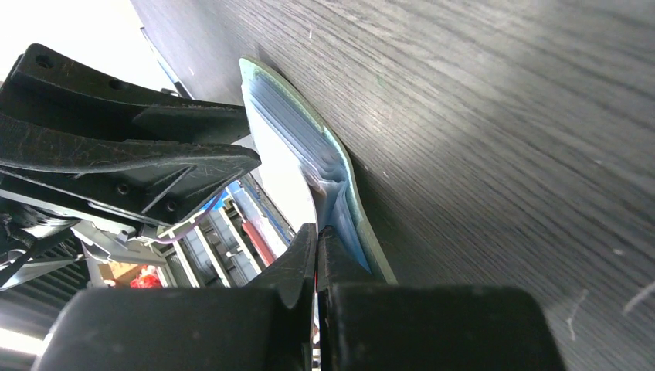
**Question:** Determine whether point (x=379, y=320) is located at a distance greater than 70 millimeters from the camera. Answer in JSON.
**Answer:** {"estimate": false}

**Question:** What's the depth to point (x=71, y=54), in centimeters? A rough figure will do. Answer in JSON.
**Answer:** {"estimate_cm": 66}

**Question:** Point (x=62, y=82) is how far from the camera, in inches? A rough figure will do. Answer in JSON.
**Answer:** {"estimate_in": 7}

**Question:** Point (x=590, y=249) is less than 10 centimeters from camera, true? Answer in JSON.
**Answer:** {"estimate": true}

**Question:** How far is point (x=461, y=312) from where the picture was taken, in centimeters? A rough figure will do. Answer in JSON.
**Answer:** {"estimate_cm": 3}

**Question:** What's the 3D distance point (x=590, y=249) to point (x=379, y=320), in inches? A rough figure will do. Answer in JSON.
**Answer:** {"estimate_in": 2}

